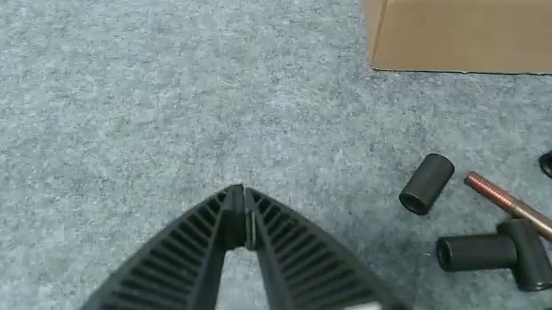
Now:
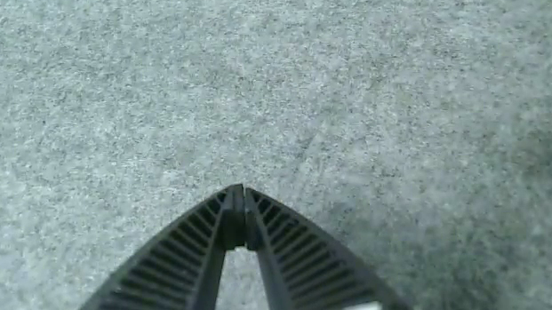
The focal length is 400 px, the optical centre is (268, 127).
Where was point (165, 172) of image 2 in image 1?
[40, 288]
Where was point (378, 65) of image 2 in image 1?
[220, 142]
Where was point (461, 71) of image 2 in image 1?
[285, 132]
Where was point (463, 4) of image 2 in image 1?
[278, 80]
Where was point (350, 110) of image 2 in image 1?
[204, 185]
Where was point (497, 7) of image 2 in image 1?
[303, 77]
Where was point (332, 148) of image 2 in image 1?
hidden
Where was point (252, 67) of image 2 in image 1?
[112, 168]
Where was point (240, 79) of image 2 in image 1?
[102, 182]
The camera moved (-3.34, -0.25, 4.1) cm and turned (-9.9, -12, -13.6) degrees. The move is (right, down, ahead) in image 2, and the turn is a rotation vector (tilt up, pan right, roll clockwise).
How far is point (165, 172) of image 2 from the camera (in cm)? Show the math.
Match in image 1: (40, 288)
Lens distortion: small
Corrected for the turn = (40, 288) rotated by (9.9, 12, 13.6) degrees = (127, 161)
Disparity in x = 127 − 165 = -38 px
Pixels from centre = 127 − 268 = -141 px
Depth = (focal length × move right − pixels from centre × move ahead) / disparity = (400 × (-3.34) − (-141) × 4.1) / (-38) = (-1336 − (-578.1)) / (-38) = -757.9 / (-38) = 19.9 cm
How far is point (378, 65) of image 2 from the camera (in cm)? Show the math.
Match in image 1: (220, 142)
Lens distortion: small
Corrected for the turn = (220, 142) rotated by (9.9, 12, 13.6) degrees = (310, 71)
Disparity in x = 310 − 378 = -68 px
Pixels from centre = 310 − 268 = 42 px
Depth = (focal length × move right − pixels from centre × move ahead) / disparity = (400 × (-3.34) − 42 × 4.1) / (-68) = (-1336 − 172.2) / (-68) = -1508.2 / (-68) = 22.2 cm
